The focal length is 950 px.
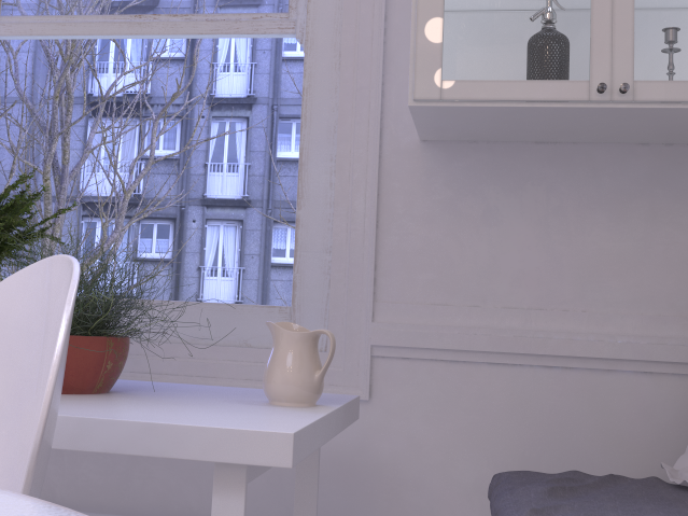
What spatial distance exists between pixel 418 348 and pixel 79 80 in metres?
4.45

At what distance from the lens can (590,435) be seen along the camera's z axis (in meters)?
2.29

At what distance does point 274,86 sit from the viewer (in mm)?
5923

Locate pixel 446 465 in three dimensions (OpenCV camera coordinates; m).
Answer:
(0.24, 0.49, 2.33)

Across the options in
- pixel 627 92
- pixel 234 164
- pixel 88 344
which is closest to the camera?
pixel 88 344

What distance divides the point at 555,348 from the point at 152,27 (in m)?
1.40

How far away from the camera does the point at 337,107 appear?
8.09 feet

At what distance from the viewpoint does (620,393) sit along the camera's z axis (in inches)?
90.0

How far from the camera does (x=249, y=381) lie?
2.40m

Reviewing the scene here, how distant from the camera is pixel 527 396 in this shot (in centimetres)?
232

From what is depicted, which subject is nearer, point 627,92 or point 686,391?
point 627,92

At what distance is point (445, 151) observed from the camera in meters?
2.38

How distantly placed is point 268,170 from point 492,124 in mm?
3818

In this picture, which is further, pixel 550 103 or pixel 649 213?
pixel 649 213

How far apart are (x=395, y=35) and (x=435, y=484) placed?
1115mm

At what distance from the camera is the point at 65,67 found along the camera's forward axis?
399 centimetres

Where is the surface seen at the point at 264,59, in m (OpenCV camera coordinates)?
(-0.50, -1.25, 5.95)

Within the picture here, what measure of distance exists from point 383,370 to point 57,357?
1475mm

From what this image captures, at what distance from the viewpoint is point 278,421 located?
149cm

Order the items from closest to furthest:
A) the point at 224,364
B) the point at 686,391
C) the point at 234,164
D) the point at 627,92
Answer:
the point at 627,92 → the point at 686,391 → the point at 224,364 → the point at 234,164

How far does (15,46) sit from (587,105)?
5.14 metres

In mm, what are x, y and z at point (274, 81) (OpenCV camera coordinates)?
(-439, -1108, 5928)

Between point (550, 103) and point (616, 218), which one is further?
point (616, 218)
